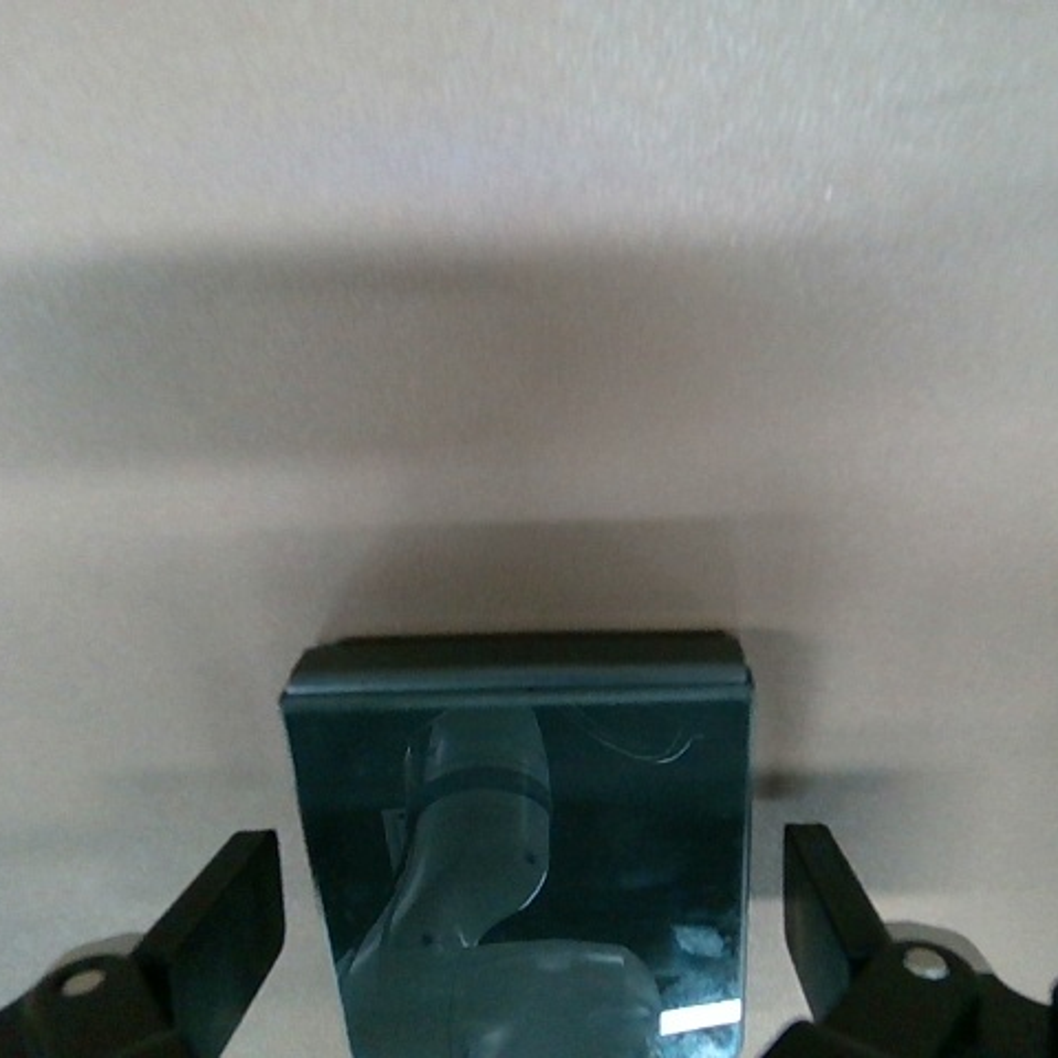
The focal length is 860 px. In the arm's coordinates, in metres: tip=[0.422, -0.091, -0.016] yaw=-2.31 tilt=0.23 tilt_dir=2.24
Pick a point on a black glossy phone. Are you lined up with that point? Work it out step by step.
Black glossy phone: at (519, 860)
Spot straight below the gripper: (533, 842)
Gap right in the picture ≈ 0.002 m
Gap up in the picture ≈ 0.020 m (measured in the arm's xy plane; from this camera angle, the point appears below the landing spot)
Picture right, in the arm's axes = (cos(yaw), sin(yaw)) = (cos(-2.31), sin(-2.31)) = (-0.674, -0.739)
Picture up, in the arm's axes = (-sin(yaw), cos(yaw)) = (0.739, -0.674)
Move = gap right × picture right + gap up × picture up = 0.002 × (-0.674, -0.739) + 0.020 × (0.739, -0.674) = (0.013, -0.015) m
Target = tip + move = (0.422, -0.091) + (0.013, -0.015) = (0.435, -0.106) m
Length of the move = √(0.013² + (-0.015)²) = 0.01985 m
Lined up (within 0.02 m)? 0.01985 < 0.02, so yes
